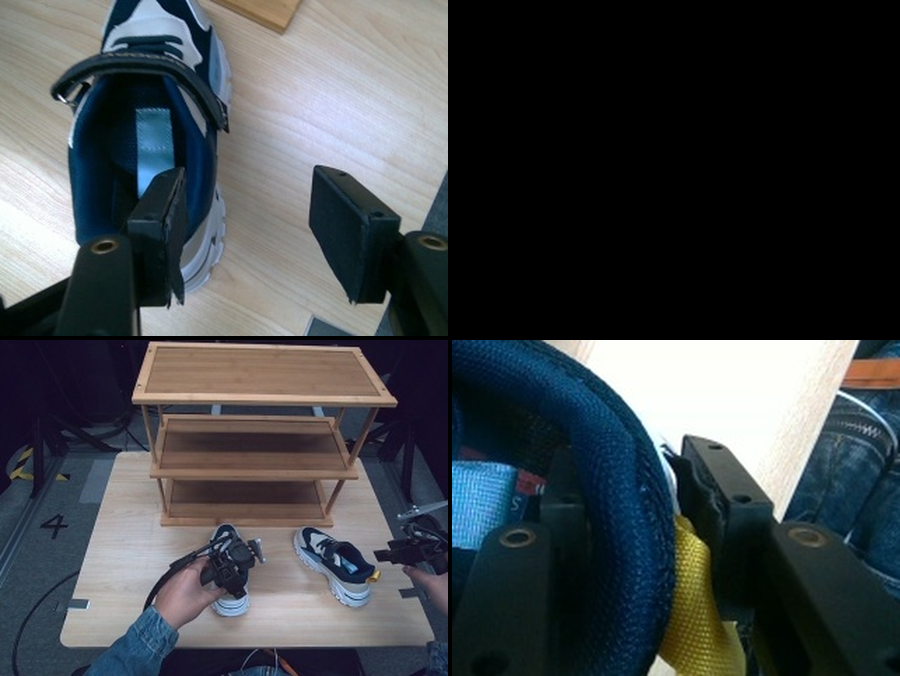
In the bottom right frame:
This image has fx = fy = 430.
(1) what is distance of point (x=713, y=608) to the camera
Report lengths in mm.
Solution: It's roughly 85 mm from the lens.
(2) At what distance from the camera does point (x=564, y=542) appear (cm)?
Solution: Depth: 7.9 cm.
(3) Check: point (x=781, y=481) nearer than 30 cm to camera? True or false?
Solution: true
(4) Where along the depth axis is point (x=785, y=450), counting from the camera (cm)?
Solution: I'd estimate 20.2 cm.
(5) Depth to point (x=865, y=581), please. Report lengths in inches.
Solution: It's about 2.7 in away.
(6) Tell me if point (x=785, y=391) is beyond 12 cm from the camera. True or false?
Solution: true
